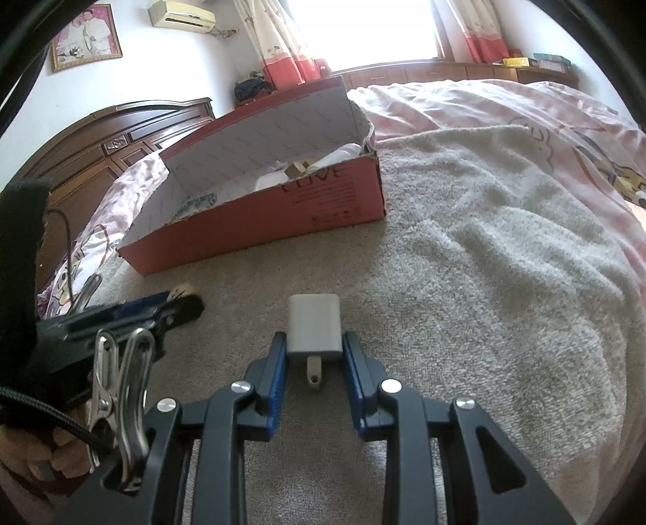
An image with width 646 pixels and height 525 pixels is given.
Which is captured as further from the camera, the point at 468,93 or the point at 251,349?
the point at 468,93

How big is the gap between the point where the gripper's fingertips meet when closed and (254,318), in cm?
4.7

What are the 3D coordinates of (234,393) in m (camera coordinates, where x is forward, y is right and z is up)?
(0.073, -0.026, -0.039)

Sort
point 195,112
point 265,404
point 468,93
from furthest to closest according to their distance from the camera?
1. point 195,112
2. point 468,93
3. point 265,404

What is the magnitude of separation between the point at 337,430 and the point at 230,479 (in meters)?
0.067

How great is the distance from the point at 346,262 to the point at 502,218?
121 millimetres

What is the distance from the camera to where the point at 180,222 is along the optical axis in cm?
17.6

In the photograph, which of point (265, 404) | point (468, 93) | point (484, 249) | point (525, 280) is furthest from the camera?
point (468, 93)

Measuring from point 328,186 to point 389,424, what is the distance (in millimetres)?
138

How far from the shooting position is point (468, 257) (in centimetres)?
12.7

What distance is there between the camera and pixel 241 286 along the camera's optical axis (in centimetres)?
17.7

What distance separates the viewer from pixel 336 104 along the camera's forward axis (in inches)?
9.26

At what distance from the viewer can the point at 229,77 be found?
184.7 cm

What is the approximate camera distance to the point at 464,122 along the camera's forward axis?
230mm

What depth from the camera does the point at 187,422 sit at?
61 mm

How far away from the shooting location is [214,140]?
274 mm

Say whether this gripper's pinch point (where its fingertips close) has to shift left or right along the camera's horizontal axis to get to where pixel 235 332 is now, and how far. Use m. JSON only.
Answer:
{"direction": "left", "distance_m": 0.050}

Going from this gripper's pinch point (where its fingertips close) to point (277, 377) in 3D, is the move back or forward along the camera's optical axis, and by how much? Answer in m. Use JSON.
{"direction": "back", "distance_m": 0.044}

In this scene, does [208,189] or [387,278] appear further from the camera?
[208,189]

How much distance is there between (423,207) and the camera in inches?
6.53

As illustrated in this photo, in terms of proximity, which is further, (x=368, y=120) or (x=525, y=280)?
(x=368, y=120)

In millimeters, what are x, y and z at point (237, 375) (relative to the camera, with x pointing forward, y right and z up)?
(130, -43, -57)

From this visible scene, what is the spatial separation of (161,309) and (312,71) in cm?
273.8

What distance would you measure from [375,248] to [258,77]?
2.759m

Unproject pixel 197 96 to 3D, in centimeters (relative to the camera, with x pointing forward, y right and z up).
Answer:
(145.6, -93.9, 146.6)

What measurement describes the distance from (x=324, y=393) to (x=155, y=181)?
2.623 feet

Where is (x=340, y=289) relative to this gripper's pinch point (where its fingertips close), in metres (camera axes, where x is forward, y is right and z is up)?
(0.017, 0.016, 0.029)
